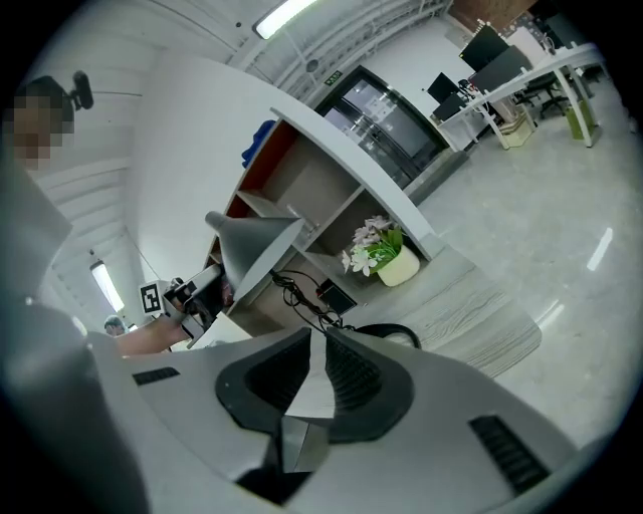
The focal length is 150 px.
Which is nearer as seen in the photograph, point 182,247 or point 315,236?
point 315,236

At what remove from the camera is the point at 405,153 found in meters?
2.404

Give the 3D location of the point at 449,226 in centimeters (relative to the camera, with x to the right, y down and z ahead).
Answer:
(144.7, -32.0, 140.7)

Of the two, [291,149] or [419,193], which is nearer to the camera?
[291,149]

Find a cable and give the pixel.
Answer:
(297, 294)

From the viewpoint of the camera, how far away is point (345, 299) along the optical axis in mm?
512

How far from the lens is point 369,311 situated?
1.423 feet

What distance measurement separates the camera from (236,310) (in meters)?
0.743

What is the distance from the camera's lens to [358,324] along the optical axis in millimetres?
429

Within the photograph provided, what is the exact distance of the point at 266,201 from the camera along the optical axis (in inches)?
19.56

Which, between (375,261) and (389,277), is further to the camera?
(389,277)

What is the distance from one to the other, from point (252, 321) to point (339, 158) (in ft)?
2.886

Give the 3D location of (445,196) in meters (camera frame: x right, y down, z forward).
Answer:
(1.849, -0.873, 1.816)

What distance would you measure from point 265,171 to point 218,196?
0.323 m

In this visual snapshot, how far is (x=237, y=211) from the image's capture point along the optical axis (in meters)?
0.502

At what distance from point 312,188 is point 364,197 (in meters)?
0.175

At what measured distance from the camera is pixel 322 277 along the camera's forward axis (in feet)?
2.078

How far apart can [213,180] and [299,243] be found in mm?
541
